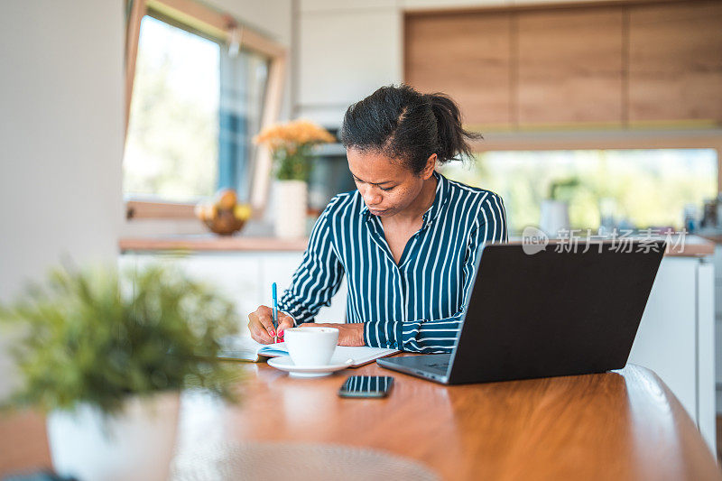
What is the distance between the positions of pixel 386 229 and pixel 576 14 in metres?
3.01

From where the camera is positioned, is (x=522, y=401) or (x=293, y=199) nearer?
(x=522, y=401)

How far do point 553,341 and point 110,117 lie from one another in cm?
214

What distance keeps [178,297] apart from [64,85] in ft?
7.09

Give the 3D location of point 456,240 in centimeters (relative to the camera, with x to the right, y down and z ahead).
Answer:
(23, 0, 178)

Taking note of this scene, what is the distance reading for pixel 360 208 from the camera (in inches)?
73.0

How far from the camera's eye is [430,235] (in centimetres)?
179

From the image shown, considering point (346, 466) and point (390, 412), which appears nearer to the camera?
point (346, 466)

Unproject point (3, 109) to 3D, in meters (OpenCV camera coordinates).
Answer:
(-1.08, -0.39, 2.22)

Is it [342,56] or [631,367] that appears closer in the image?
[631,367]

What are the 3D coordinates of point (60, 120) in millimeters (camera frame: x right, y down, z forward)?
(-1007, -402, 2473)

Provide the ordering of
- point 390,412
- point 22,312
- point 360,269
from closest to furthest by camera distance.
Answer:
1. point 22,312
2. point 390,412
3. point 360,269

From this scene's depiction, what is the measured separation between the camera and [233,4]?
12.1 ft

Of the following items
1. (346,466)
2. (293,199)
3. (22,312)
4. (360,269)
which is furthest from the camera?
(293,199)

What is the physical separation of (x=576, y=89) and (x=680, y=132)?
2.25ft

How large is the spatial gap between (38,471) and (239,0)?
350 centimetres

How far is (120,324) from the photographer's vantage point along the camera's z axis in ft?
1.86

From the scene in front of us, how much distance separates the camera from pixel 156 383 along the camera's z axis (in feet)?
1.92

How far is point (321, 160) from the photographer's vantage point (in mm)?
4496

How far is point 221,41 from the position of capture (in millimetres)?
3816

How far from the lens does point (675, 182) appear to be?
4.45 meters

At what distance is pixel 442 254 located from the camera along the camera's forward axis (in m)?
1.77

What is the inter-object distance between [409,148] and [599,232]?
1.21 m
